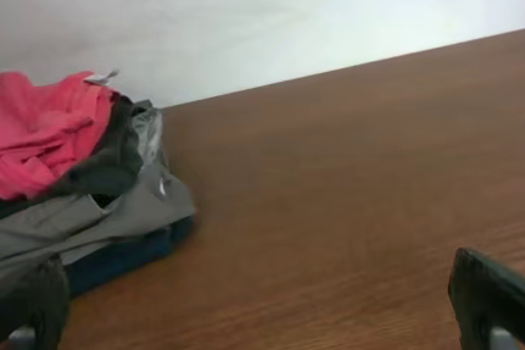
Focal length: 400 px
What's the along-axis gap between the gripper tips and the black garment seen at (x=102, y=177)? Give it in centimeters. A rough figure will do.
19 cm.
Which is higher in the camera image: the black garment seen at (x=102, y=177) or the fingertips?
The black garment seen at (x=102, y=177).
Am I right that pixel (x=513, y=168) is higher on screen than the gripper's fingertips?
Yes.
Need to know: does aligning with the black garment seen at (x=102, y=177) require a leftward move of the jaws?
Yes.
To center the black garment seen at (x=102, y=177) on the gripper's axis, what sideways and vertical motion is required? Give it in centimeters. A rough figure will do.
Left: 13 cm; down: 10 cm.
